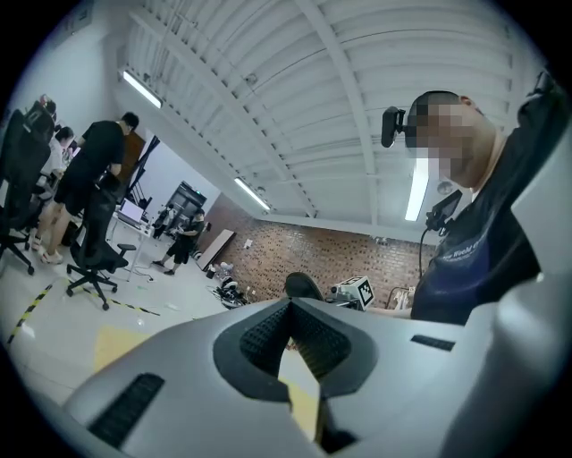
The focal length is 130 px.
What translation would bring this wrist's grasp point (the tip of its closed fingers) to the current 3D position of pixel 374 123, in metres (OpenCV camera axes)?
(0.974, -1.276, 1.049)

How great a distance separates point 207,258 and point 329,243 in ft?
13.699

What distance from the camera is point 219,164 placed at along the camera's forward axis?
2.920m

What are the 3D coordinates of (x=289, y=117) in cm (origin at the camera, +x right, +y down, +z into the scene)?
(-0.3, -153.2, 152.6)

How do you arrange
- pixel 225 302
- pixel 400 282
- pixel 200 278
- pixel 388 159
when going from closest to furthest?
1. pixel 388 159
2. pixel 400 282
3. pixel 225 302
4. pixel 200 278

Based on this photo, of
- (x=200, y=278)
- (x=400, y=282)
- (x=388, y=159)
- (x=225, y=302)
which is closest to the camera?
(x=388, y=159)

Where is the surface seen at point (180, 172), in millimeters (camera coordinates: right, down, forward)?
(-6202, -3330, 6180)

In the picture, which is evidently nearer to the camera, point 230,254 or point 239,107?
point 239,107

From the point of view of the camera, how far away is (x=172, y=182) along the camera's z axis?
5.921m

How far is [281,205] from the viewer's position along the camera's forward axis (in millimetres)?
4047

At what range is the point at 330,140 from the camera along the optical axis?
1.621 m

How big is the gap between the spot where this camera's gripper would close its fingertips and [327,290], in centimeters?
266.2

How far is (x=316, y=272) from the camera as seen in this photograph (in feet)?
8.922

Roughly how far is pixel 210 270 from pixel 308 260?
10.294 feet

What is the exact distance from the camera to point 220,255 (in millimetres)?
4675

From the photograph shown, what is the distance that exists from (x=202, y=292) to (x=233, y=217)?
3.817 metres

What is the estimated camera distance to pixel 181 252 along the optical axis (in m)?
2.294

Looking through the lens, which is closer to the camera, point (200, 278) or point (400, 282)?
point (400, 282)

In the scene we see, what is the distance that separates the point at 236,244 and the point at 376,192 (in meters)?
4.395

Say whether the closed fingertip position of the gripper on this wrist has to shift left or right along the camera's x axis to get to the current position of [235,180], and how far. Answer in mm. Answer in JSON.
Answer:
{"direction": "left", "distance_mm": 1187}

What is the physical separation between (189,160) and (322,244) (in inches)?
156.16

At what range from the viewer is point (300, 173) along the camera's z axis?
8.160 ft

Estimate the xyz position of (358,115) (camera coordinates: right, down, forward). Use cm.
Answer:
(69.3, -114.3, 102.1)

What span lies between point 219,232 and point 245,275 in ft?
10.131

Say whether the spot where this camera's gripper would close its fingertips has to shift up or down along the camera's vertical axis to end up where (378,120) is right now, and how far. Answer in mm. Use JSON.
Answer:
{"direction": "up", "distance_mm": 1287}

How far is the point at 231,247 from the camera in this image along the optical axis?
4704 mm

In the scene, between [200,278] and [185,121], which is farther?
[200,278]
